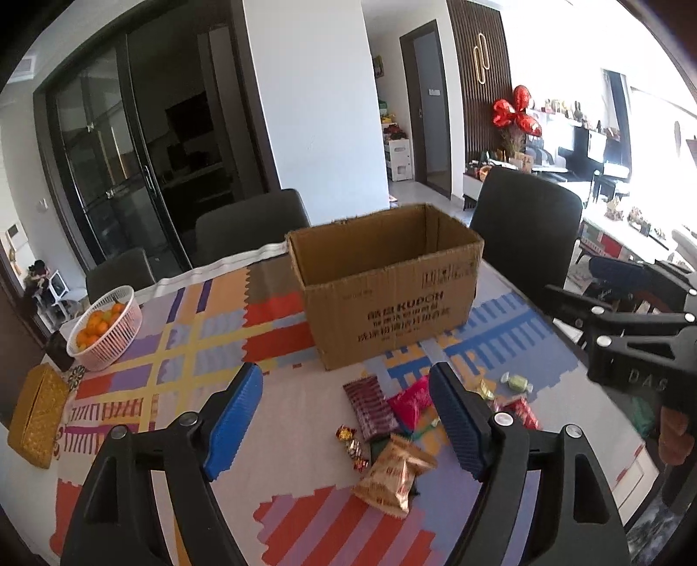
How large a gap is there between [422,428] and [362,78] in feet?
4.97

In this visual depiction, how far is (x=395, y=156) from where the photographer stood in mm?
3277

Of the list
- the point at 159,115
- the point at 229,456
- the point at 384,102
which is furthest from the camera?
the point at 384,102

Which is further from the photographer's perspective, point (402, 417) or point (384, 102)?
point (384, 102)

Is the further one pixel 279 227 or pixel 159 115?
pixel 159 115

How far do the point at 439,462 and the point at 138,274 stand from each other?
949mm

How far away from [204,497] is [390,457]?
0.23 meters

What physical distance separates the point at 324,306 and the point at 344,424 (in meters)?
0.15

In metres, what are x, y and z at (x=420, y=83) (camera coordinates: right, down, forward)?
(0.981, -2.770, 2.572)

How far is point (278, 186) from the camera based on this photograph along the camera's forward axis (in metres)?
1.33

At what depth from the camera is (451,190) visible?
8.611 ft

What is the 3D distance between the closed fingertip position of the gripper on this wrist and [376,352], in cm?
24.9

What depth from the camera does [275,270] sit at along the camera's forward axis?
61.4cm

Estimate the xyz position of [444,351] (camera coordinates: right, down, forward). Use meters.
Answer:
(0.145, 0.080, 0.366)

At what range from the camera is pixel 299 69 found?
968mm

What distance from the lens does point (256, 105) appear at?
1.03 m

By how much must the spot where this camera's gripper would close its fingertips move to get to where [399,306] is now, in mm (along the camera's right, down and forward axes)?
(66, -22, 192)

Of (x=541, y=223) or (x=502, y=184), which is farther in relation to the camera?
(x=502, y=184)

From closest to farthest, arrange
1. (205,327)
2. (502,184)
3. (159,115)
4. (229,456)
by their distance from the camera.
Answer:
(229,456) → (205,327) → (502,184) → (159,115)

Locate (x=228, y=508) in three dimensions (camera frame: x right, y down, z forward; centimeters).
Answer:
(-13.9, 25.3, 22.0)

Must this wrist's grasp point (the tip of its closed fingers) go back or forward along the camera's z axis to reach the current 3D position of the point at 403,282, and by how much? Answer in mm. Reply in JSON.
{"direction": "forward", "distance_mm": 168}

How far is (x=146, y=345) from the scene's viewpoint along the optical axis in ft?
1.53

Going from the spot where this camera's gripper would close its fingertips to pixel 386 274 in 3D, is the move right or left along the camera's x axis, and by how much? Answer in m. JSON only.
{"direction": "right", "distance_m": 0.045}

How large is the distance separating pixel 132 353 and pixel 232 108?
1362mm

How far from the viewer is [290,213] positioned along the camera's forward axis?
805 millimetres

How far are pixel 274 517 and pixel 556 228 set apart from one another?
0.89 m

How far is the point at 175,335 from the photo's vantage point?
0.48 meters
